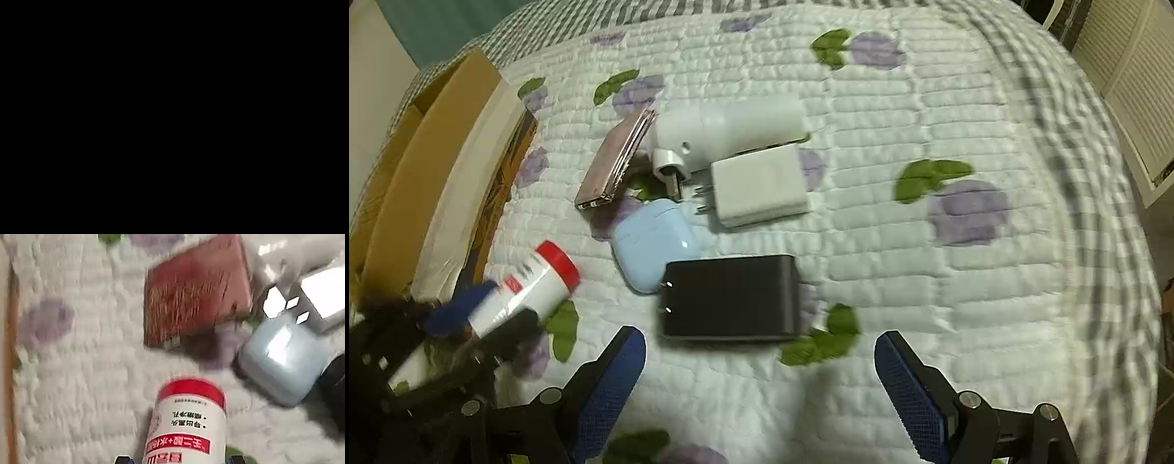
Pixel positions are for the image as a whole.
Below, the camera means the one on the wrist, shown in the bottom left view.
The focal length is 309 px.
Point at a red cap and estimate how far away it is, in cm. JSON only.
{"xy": [193, 389], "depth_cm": 13.5}
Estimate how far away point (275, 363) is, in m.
0.16
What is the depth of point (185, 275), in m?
0.18
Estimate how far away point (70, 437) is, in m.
0.15
